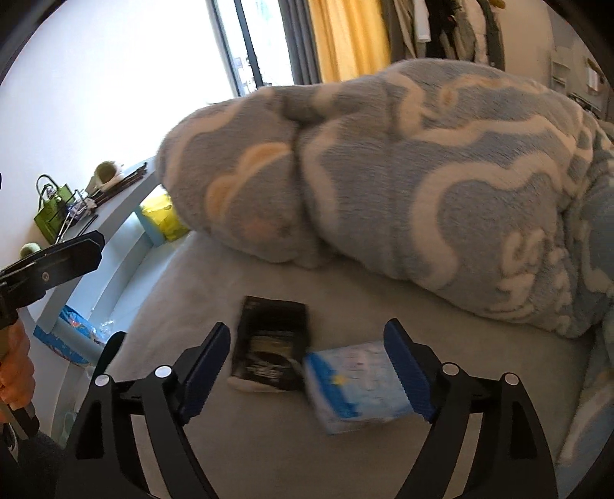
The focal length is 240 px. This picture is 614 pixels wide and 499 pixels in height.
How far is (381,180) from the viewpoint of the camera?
144 millimetres

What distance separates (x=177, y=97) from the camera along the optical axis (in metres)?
1.12

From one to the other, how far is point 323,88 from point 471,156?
0.419 feet

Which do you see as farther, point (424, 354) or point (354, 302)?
point (354, 302)

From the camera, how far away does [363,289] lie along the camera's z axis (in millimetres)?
199

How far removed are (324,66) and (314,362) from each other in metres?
1.77

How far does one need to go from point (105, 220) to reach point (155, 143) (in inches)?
37.16

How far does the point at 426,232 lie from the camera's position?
13.3cm

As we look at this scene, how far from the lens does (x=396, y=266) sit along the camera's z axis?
0.510ft

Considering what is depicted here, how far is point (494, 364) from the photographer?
0.13m

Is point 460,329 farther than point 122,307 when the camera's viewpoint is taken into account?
No

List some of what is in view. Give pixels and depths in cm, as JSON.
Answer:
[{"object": "grey bedsheet", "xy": [268, 441], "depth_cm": 12.0}, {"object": "blue-and-white tissue pack", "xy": [354, 384], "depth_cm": 12.1}, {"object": "black packet", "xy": [270, 341], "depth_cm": 15.4}]

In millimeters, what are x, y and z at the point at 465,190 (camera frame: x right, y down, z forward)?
(102, -44, 121)

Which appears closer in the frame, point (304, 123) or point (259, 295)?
point (304, 123)

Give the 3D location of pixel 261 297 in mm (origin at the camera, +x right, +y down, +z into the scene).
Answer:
(-36, 31, 188)

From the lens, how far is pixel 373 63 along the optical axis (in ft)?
3.80

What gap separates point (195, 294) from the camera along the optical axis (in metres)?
0.21

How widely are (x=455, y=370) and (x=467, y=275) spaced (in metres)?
0.09
